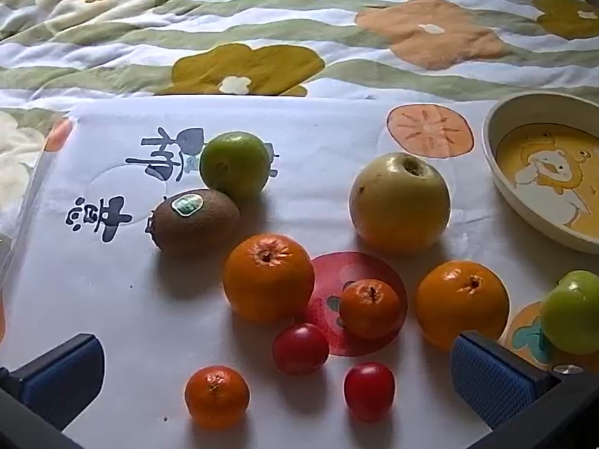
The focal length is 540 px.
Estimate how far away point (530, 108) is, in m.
0.464
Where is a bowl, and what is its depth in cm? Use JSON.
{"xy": [553, 185], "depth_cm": 41.8}
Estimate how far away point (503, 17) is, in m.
1.004
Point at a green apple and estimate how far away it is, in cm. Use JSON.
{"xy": [577, 313], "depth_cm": 29.5}
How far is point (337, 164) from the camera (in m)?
0.443
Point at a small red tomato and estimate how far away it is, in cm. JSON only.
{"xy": [368, 388], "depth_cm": 28.7}
